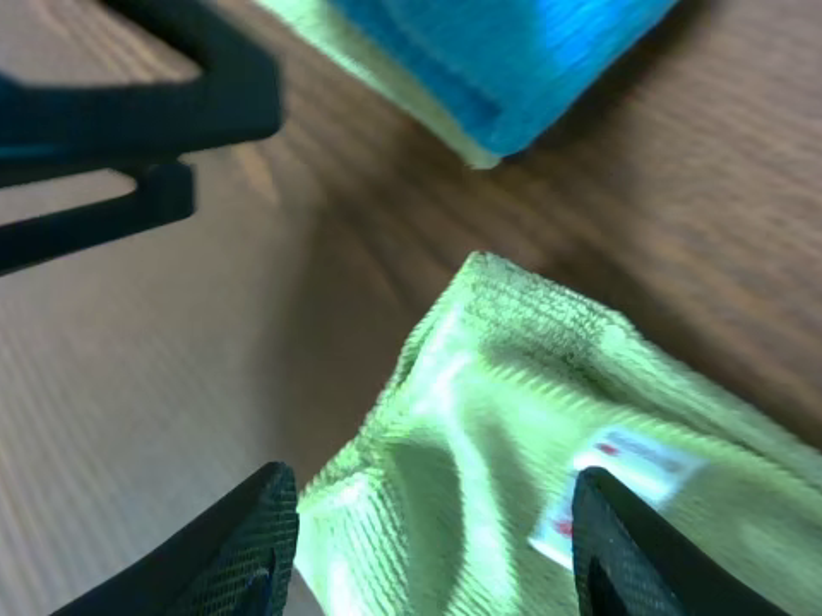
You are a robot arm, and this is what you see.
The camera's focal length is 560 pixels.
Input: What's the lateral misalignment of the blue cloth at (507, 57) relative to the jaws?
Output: My estimate is 1 inch right.
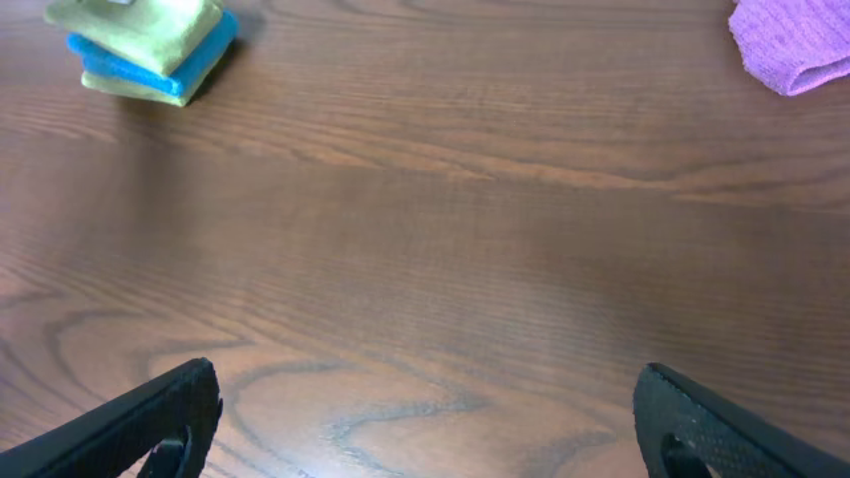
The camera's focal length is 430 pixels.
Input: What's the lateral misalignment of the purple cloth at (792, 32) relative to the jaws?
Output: My estimate is 12 inches right.
